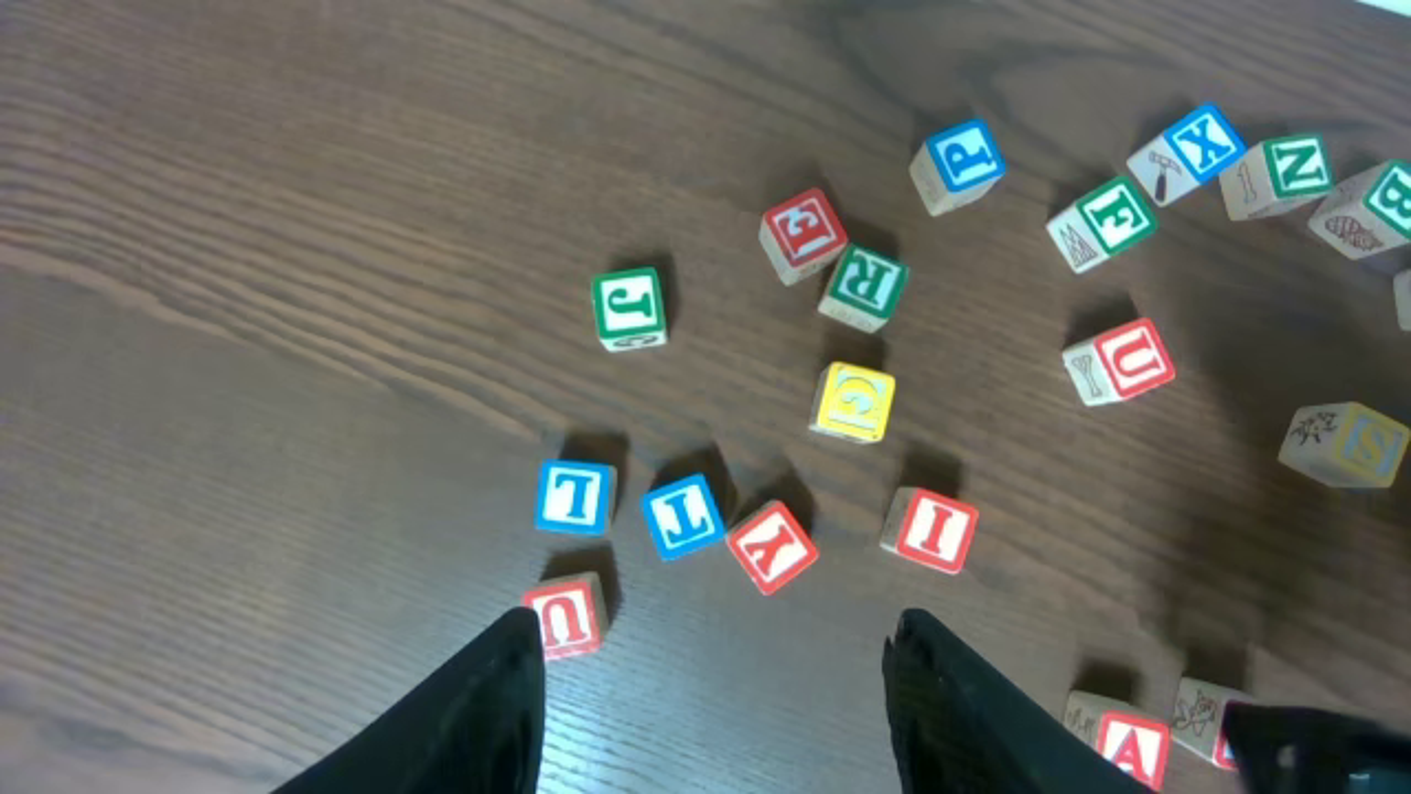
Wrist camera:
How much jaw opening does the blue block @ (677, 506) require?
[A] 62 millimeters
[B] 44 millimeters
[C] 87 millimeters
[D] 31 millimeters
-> D
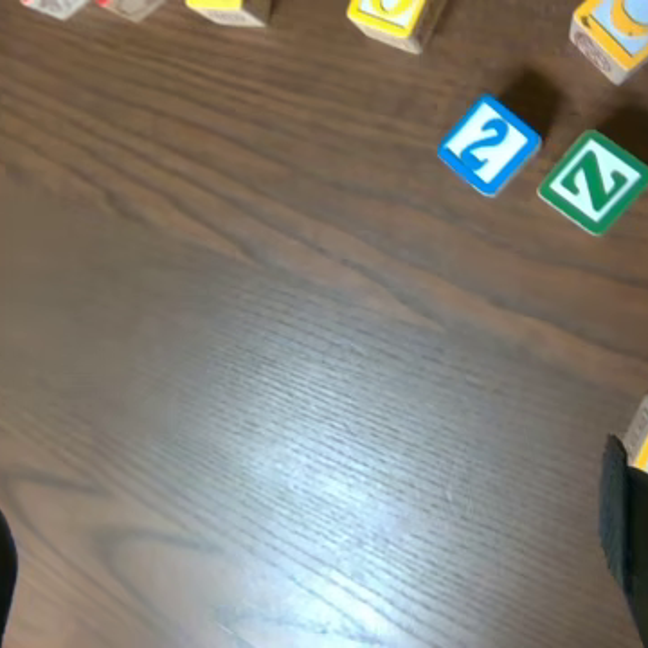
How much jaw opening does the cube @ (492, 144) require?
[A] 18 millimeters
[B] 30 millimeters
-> B
